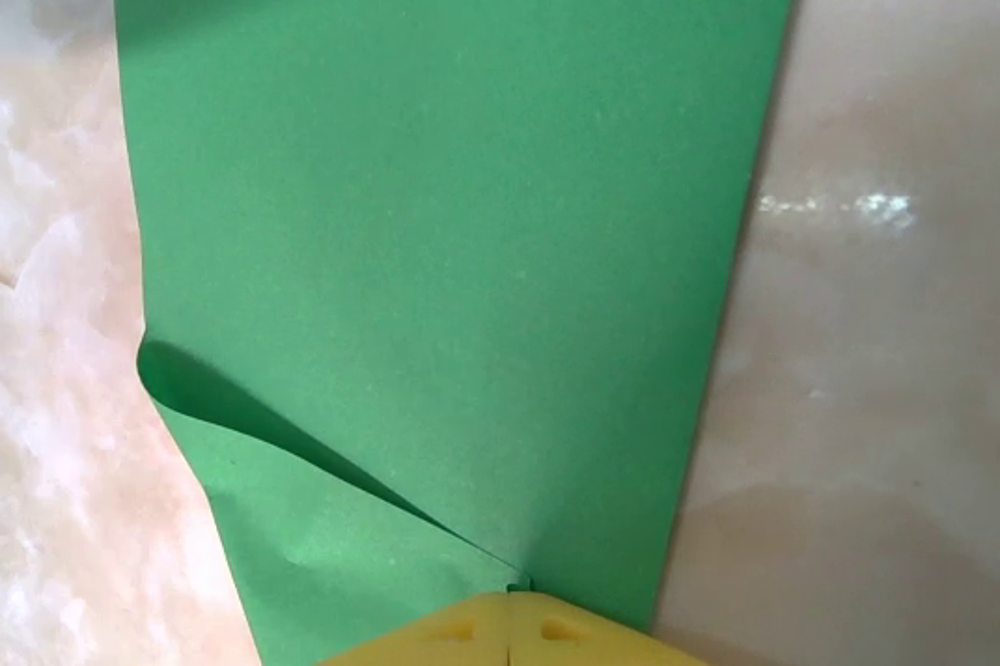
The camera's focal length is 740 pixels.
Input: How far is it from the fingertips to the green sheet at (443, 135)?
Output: Estimated at 6.2 cm.
